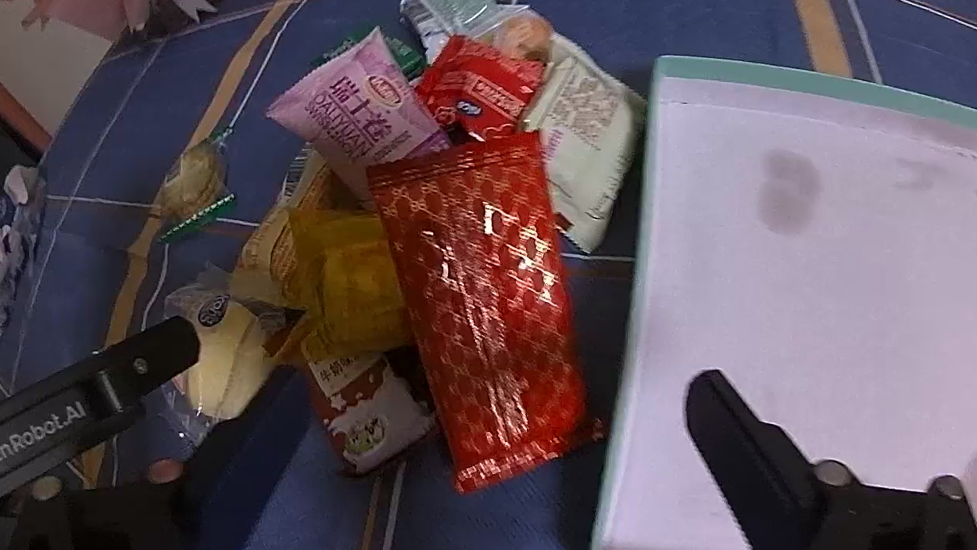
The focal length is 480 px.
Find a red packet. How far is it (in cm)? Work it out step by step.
Pixel: (466, 216)
Opposite edges: (413, 330), (567, 293)
Size in pixels = √((567 − 413)² + (330 − 293)²) = 158 px
Actual size ≈ 5.3 cm
Depth = focal length × actual size ÷ size in pixels = 480 × 5.3 ÷ 158 = 16.1 cm
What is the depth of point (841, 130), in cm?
19.9
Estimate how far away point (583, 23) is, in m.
0.272
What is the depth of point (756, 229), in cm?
18.9
